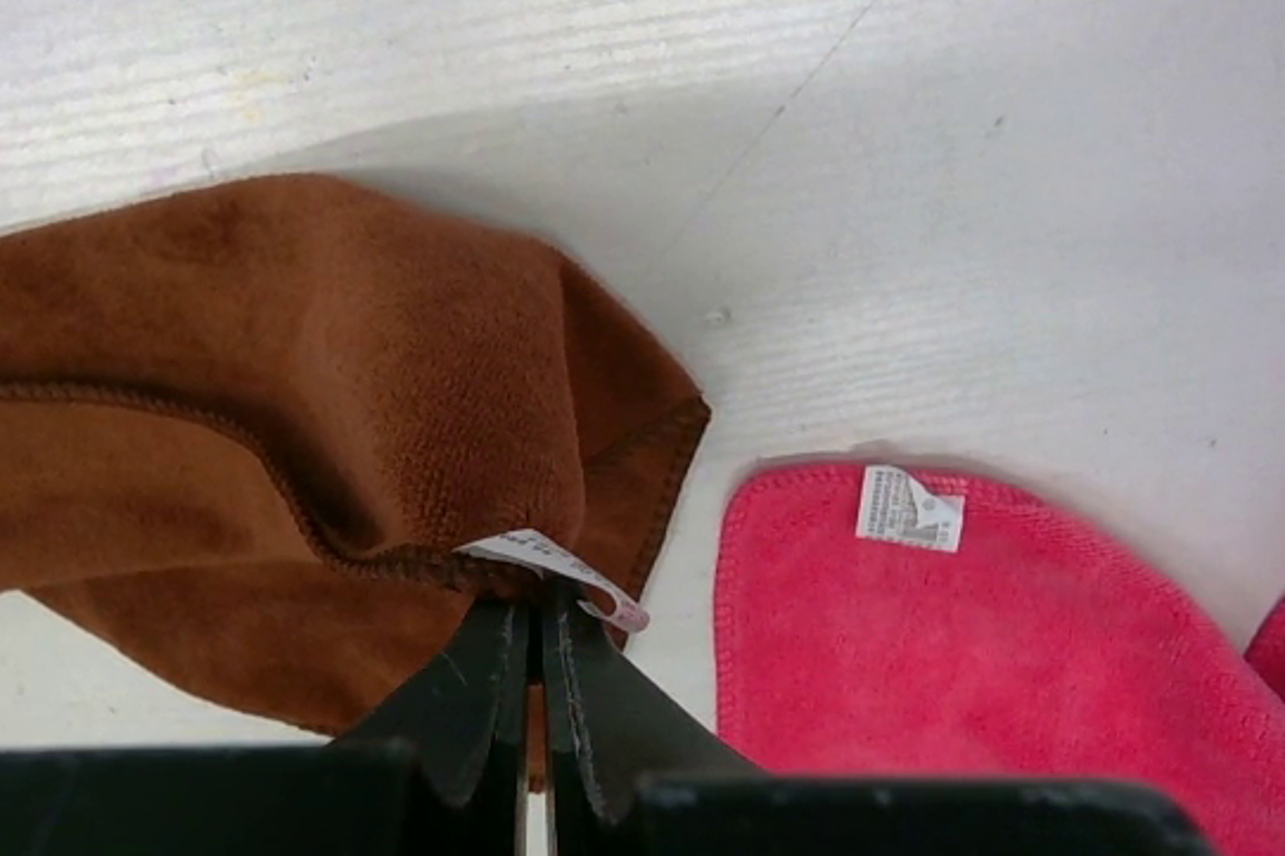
If the white care label near <522, 546> were pushed sideways until it fit snugly against the small white label near <897, 510>, which way would it travel in the photo, right or left? right
If this photo were mirrored top-to-bottom, would the small white label near <897, 510> appear on the left or right of the white care label near <522, 546>? right
Which of the small white label near <897, 510> or the white care label near <522, 546> could a straight wire from the camera reach only using the longer length? the small white label
Bucketing x into two bins where bin 0 is the right half, which does the part of the brown towel near <219, 418> fall in, column 1 or column 0? column 1
